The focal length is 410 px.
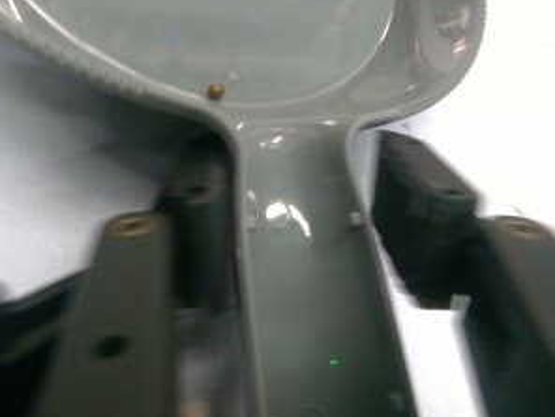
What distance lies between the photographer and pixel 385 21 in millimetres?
126

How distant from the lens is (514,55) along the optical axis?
183 millimetres

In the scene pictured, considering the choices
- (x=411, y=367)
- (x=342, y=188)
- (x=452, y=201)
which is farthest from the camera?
(x=411, y=367)

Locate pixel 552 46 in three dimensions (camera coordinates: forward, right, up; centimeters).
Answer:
(19.6, 13.4, 7.9)

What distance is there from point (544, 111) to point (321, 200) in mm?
145

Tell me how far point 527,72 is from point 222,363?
0.18 meters

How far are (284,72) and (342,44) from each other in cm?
2.2

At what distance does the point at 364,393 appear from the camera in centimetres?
7.1

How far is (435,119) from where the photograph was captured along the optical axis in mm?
151

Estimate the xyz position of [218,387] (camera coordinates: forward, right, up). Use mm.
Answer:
(97, -14, -42)

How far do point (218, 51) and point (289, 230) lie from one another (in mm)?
56

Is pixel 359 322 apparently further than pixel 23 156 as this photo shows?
No

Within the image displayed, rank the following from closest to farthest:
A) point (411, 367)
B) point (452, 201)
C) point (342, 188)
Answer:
point (452, 201) < point (342, 188) < point (411, 367)

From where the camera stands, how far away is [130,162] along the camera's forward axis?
0.10m

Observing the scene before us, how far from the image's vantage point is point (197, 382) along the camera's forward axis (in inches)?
3.77

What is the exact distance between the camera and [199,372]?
0.09m

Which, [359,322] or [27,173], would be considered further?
[27,173]

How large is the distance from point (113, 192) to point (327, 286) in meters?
0.06

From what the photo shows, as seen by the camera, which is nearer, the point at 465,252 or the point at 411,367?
the point at 465,252

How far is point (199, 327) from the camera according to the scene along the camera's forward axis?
0.307ft

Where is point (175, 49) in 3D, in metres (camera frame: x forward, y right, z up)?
(0.105, -0.027, 0.041)

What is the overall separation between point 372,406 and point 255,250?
3.5 cm

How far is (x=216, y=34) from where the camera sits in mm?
109
